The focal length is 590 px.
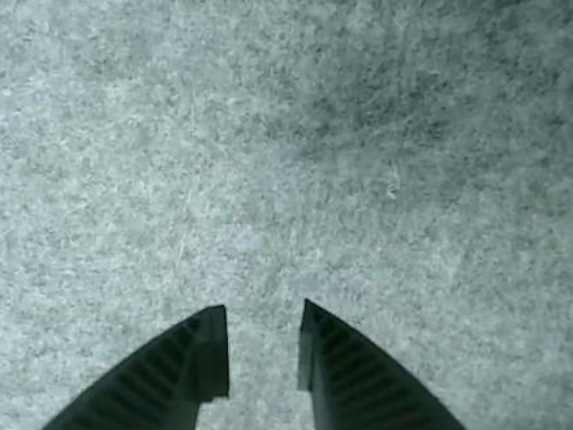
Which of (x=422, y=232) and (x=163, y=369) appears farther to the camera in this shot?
(x=422, y=232)

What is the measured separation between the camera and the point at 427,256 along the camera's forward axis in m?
0.184

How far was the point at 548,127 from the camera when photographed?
0.173 m

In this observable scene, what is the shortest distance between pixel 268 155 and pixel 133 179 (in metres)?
0.042

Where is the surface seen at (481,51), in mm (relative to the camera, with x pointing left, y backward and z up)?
(-54, -167, 45)

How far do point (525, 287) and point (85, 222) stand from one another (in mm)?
139

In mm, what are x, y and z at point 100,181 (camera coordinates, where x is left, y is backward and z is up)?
(57, -177, 10)

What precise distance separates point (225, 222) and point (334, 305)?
0.145 feet

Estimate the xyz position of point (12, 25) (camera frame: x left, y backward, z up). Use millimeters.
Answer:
(77, -164, 54)

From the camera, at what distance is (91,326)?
0.191 metres

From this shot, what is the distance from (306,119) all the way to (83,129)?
0.066 meters

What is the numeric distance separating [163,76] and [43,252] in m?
0.068

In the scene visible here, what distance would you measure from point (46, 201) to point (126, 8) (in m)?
0.063

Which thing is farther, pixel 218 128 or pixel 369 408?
pixel 218 128

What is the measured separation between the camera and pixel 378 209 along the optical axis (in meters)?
0.180

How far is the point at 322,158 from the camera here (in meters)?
0.175

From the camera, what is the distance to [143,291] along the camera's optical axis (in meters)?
0.187

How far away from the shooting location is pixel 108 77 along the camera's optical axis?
168 mm

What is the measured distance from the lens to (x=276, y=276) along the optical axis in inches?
7.32

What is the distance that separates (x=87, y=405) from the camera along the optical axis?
9.8 cm
